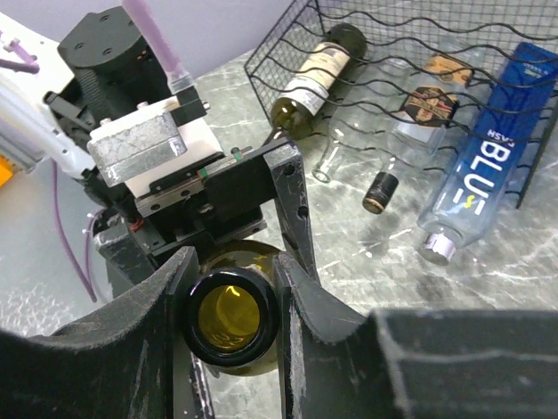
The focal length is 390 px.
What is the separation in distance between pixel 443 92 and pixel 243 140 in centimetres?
32.3

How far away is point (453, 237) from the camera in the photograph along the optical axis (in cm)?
43.2

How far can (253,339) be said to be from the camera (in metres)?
0.120

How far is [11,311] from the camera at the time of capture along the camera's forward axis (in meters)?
0.633

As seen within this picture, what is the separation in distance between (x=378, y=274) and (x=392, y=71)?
0.329m

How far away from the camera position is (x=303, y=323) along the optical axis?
76 millimetres

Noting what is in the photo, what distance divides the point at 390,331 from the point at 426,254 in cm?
43.7

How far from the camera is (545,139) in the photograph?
1.690 ft

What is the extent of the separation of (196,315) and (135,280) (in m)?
0.134

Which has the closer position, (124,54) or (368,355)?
(368,355)

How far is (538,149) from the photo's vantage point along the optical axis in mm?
505

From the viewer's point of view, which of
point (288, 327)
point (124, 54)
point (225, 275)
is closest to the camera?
point (288, 327)

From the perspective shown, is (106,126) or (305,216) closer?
(106,126)

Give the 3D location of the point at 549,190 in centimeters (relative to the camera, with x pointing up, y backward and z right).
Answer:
(2.3, -49.0, 32.9)

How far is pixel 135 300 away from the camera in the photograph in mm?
89

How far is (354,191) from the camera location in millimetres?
564

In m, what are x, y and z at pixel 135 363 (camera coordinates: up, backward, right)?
(-0.028, -0.069, -0.026)

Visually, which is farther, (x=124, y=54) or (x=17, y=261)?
(x=17, y=261)

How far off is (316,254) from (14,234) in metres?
0.605

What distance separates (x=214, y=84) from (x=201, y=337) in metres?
0.732

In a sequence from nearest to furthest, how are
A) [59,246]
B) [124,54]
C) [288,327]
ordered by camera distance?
[288,327]
[124,54]
[59,246]

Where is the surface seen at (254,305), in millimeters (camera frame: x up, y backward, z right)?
(-31, -124, -8)

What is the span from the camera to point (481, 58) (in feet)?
2.020
